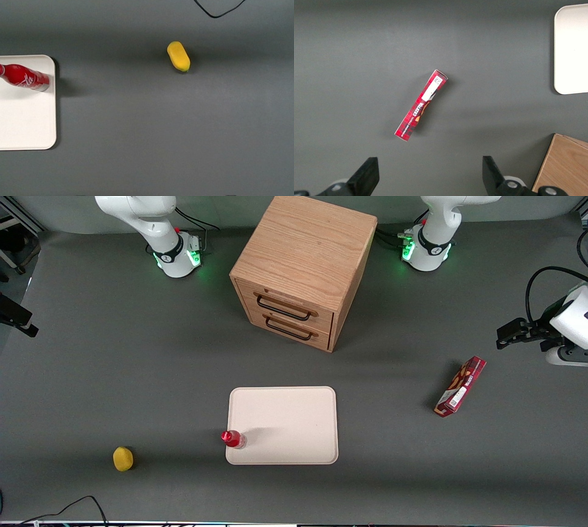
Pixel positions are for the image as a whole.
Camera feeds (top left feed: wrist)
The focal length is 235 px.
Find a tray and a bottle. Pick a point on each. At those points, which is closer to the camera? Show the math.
Tray: pixel (7, 120), depth ≈ 66.2 cm
Bottle: pixel (20, 76), depth ≈ 54.5 cm
Compare the depths: 54.5 < 66.2
Closer: bottle
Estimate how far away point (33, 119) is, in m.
0.662
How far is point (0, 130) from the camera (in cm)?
66.1
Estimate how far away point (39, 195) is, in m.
0.661
